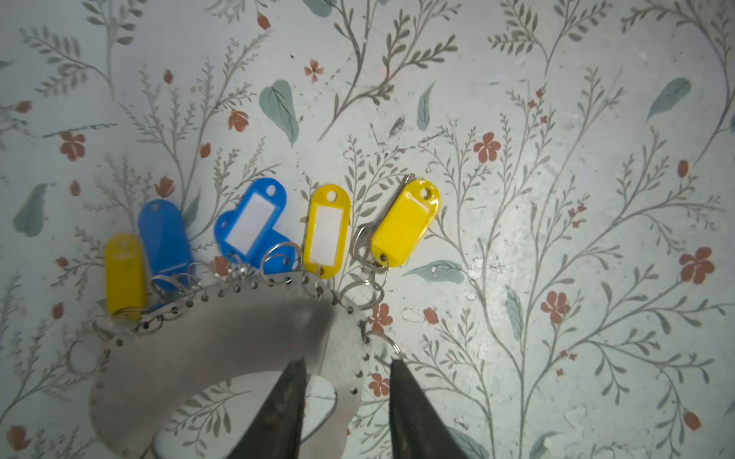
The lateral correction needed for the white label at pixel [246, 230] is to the left.
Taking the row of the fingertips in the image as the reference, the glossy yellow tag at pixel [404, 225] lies above it.
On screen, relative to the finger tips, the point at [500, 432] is lower.
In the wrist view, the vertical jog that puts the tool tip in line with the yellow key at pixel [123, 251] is 0.4 in up.
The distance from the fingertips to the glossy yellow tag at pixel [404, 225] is 2.9 in.
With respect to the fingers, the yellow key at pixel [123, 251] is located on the left.
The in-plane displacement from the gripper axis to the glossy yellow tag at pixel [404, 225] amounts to 1.3 in right and 1.1 in up.
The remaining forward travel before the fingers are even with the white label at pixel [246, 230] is 2.7 in.
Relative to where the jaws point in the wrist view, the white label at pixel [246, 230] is 0.8 in up.
